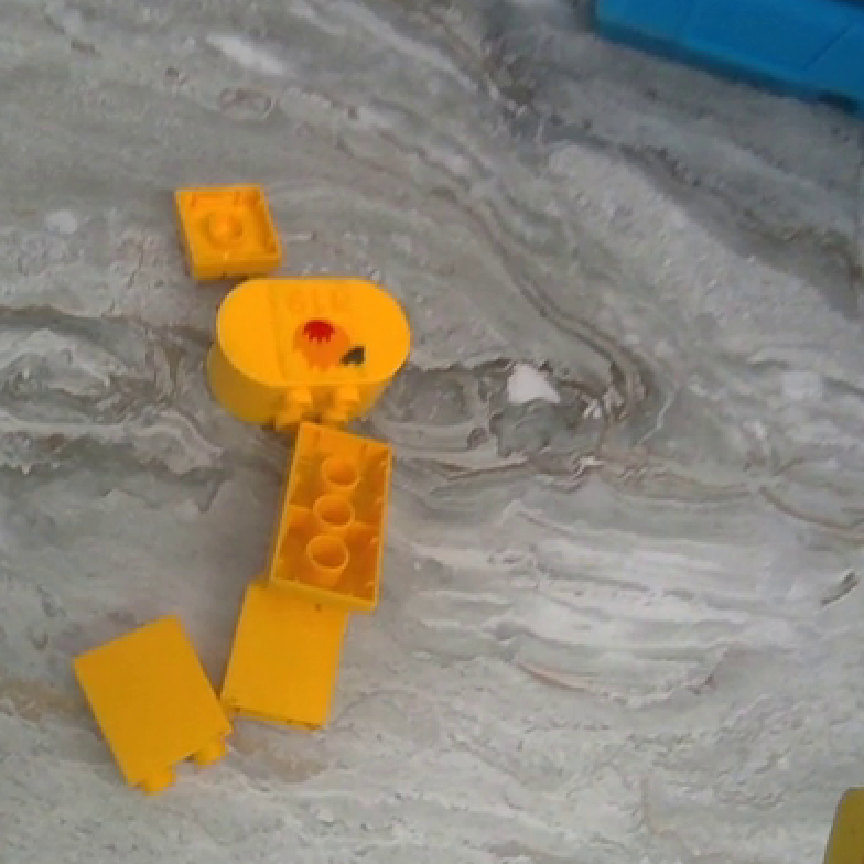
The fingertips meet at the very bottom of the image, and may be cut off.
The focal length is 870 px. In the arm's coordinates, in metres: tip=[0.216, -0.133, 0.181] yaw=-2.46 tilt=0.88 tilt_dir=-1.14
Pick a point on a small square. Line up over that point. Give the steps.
Small square: at (225, 221)
Spot straight below the gripper: (224, 859)
Offset right in the image: about -0.016 m
Offset up in the image: about 0.212 m
Image right, in the arm's axes = (cos(yaw), sin(yaw)) = (cos(-2.46), sin(-2.46)) = (-0.777, -0.630)
Image up, in the arm's axes = (-sin(yaw), cos(yaw)) = (0.630, -0.777)
Move = offset right * image right + offset up * image up = -0.016 * (-0.777, -0.630) + 0.212 * (0.630, -0.777) = (0.146, -0.155) m
New position = tip + move = (0.216, -0.133) + (0.146, -0.155) = (0.362, -0.288) m
Distance to move = sqrt(0.146^2 + (-0.155)^2) = 0.213 m
Lined up before moving (within 0.02 m)? 0.213 >= 0.02, so no
